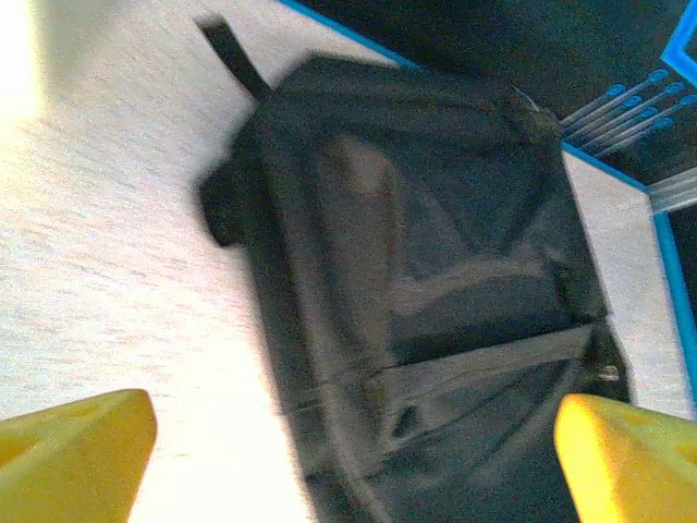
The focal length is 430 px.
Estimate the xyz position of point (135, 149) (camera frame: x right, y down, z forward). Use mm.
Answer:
(-146, -76, 288)

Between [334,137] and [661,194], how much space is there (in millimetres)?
681

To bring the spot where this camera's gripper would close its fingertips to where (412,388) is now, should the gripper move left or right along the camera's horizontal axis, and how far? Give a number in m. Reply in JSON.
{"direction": "right", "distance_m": 0.036}

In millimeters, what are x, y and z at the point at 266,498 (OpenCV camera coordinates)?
(-53, 152, 269)

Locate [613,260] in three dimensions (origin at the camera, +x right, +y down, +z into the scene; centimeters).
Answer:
(35.7, 0.0, 56.6)

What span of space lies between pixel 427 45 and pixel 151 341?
0.406 metres

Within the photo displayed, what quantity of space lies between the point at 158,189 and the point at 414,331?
19.6 cm

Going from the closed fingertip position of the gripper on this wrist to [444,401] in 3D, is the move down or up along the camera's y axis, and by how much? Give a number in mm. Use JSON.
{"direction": "down", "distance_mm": 59}

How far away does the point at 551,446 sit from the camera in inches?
12.73

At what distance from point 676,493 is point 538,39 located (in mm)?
501

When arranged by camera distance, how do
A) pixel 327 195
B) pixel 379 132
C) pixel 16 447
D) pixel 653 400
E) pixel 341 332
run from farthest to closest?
pixel 653 400 → pixel 379 132 → pixel 327 195 → pixel 341 332 → pixel 16 447

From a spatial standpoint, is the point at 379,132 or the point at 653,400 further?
the point at 653,400

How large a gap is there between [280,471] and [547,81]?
0.507 meters

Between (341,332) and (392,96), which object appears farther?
(392,96)

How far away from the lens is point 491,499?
0.959 feet

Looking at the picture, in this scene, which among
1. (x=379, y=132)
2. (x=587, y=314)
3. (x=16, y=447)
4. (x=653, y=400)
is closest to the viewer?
(x=16, y=447)

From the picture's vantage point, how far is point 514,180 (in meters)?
0.337

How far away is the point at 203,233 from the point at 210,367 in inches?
3.61

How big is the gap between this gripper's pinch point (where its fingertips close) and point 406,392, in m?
0.160

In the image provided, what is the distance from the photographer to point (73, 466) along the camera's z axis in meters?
0.069

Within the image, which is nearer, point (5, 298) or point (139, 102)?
point (5, 298)

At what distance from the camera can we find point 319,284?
23.5 cm

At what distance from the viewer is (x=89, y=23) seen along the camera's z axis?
0.279 metres

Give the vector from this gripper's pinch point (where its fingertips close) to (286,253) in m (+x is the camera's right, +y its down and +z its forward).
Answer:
(-0.036, -0.039, 0.150)

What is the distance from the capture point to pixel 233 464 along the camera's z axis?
26.5cm

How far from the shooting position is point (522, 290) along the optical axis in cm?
30.2

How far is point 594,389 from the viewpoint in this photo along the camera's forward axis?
38.8cm
